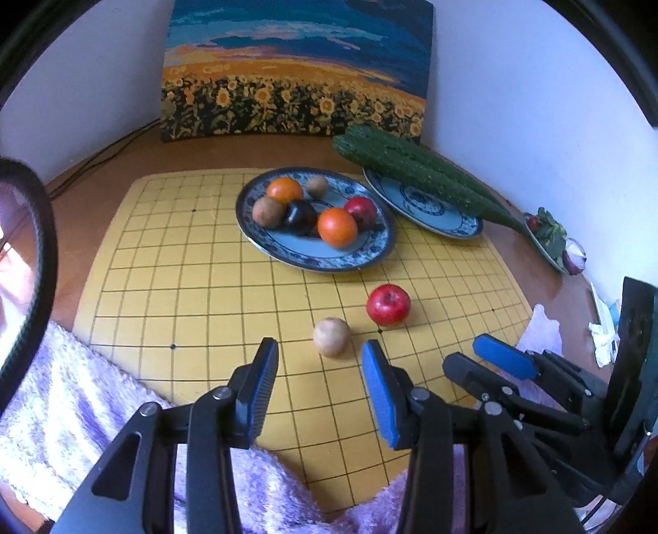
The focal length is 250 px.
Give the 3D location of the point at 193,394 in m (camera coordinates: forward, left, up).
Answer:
(0.123, 0.072, -0.066)

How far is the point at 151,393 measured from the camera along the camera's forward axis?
4.33 inches

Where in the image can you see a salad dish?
(551, 238)

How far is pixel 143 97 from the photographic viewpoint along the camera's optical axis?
27.0 centimetres

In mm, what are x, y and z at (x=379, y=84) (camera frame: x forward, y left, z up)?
(348, -114, 360)

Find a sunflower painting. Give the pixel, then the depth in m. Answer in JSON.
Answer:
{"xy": [296, 70], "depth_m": 0.300}

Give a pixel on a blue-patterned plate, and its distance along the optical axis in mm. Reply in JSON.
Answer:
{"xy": [362, 255], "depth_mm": 208}

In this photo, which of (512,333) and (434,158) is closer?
(512,333)

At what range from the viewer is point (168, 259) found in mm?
174

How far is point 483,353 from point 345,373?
0.359 feet

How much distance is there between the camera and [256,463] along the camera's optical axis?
0.102 metres

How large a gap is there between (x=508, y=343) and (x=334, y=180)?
0.256 m

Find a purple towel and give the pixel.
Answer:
(62, 411)

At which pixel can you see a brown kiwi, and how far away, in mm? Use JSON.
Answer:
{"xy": [331, 336], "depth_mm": 144}

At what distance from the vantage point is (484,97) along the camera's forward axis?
1.125 feet

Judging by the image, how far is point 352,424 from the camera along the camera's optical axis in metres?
0.132

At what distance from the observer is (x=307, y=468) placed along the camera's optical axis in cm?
11.1

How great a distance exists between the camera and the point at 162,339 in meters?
0.137

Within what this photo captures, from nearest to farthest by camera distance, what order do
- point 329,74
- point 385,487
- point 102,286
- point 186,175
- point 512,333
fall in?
point 385,487
point 102,286
point 512,333
point 186,175
point 329,74

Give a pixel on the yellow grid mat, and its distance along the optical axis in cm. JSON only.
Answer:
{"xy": [185, 288], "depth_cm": 16.3}

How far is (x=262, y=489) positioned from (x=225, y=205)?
9.03 inches

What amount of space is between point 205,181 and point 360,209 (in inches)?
6.73

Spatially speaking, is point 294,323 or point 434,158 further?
point 434,158
